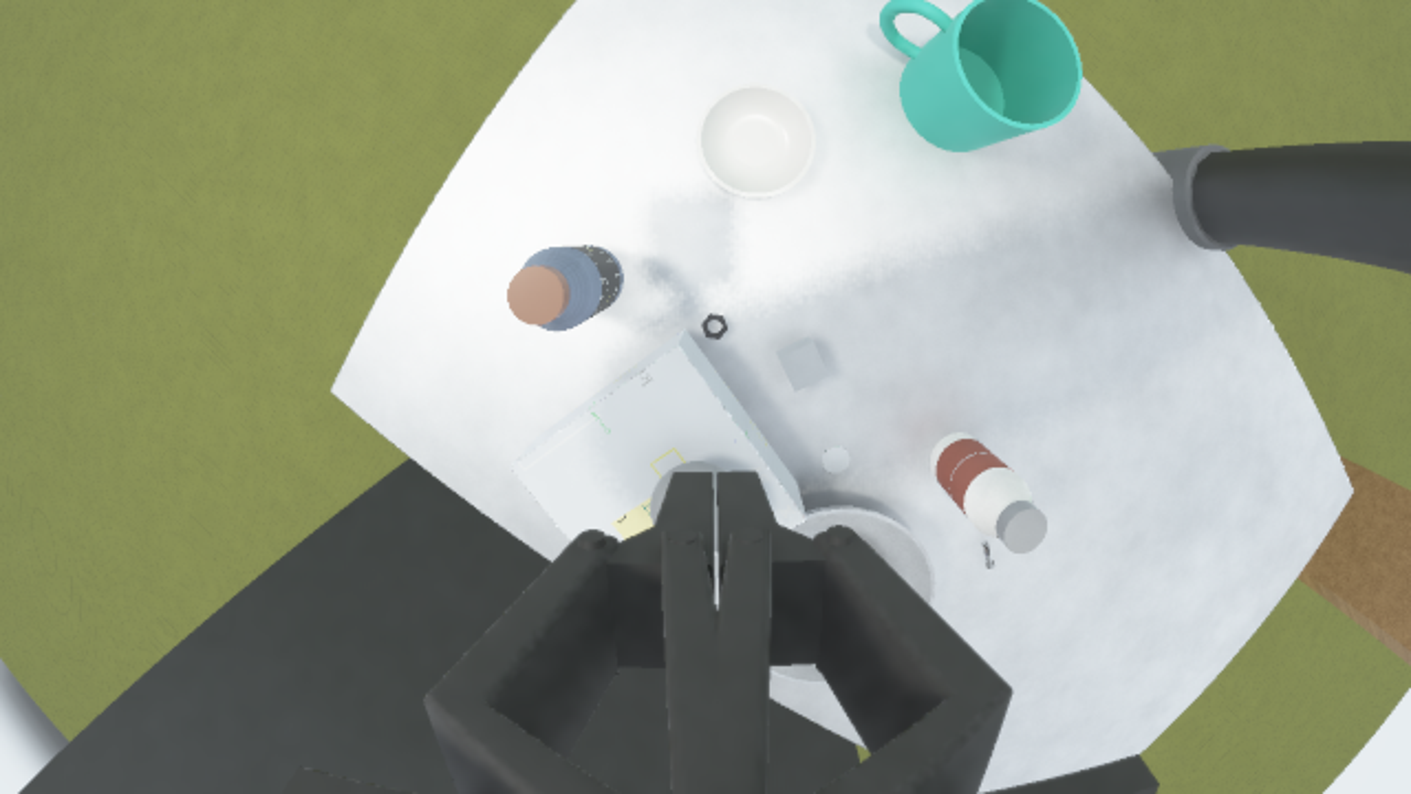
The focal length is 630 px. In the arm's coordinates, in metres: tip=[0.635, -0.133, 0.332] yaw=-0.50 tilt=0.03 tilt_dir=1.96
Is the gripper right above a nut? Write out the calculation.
Nut: pixel (711, 334)
Where the gripper would land: (721, 327)
Gap right in the picture: about -0.007 m
Gap up in the picture: about -0.004 m
Picture right, in the arm's axes = (cos(yaw), sin(yaw)) = (cos(-0.50), sin(-0.50)) = (0.878, -0.479)
Picture up, in the arm's axes = (-sin(yaw), cos(yaw)) = (0.479, 0.878)
Move = gap right * picture right + gap up * picture up = -0.007 * (0.878, -0.479) + (-0.004) * (0.479, 0.878) = (-0.008, 0.000) m
Goal = tip + move = (0.635, -0.133) + (-0.008, 0.000) = (0.627, -0.133) m
Length of the move = sqrt((-0.008)^2 + 0.000^2) = 0.008 m
Lined up (within 0.02 m)? 0.008 < 0.02, so yes
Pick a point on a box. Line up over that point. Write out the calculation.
Box: pixel (647, 442)
Where the gripper would land: (721, 327)
Gap right in the picture: about -0.047 m
Gap up in the picture: about -0.062 m
Picture right, in the arm's axes = (cos(yaw), sin(yaw)) = (cos(-0.50), sin(-0.50)) = (0.878, -0.479)
Picture up, in the arm's axes = (-sin(yaw), cos(yaw)) = (0.479, 0.878)
Move = gap right * picture right + gap up * picture up = -0.047 * (0.878, -0.479) + (-0.062) * (0.479, 0.878) = (-0.071, -0.032) m
Goal = tip + move = (0.635, -0.133) + (-0.071, -0.032) = (0.564, -0.165) m
Length of the move = sqrt((-0.071)^2 + (-0.032)^2) = 0.078 m
Lined up before the move (within 0.02 m)? 0.078 >= 0.02, so no
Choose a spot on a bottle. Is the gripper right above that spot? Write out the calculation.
Bottle: pixel (574, 285)
Where the gripper would land: (721, 327)
Gap right in the picture: about -0.076 m
Gap up in the picture: about 0.039 m
Picture right, in the arm's axes = (cos(yaw), sin(yaw)) = (cos(-0.50), sin(-0.50)) = (0.878, -0.479)
Picture up, in the arm's axes = (-sin(yaw), cos(yaw)) = (0.479, 0.878)
Move = gap right * picture right + gap up * picture up = -0.076 * (0.878, -0.479) + 0.039 * (0.479, 0.878) = (-0.048, 0.071) m
Goal = tip + move = (0.635, -0.133) + (-0.048, 0.071) = (0.587, -0.062) m
Length of the move = sqrt((-0.048)^2 + 0.071^2) = 0.086 m
Lined up (within 0.02 m)? 0.086 >= 0.02, so no
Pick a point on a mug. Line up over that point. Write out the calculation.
Mug: pixel (999, 67)
Where the gripper would land: (721, 327)
Gap right in the picture: about 0.202 m
Gap up in the picture: about 0.192 m
Picture right, in the arm's axes = (cos(yaw), sin(yaw)) = (cos(-0.50), sin(-0.50)) = (0.878, -0.479)
Picture up, in the arm's axes = (-sin(yaw), cos(yaw)) = (0.479, 0.878)
Move = gap right * picture right + gap up * picture up = 0.202 * (0.878, -0.479) + 0.192 * (0.479, 0.878) = (0.269, 0.072) m
Goal = tip + move = (0.635, -0.133) + (0.269, 0.072) = (0.904, -0.061) m
Length of the move = sqrt(0.269^2 + 0.072^2) = 0.278 m
Lined up before the move (within 0.02 m)? 0.278 >= 0.02, so no
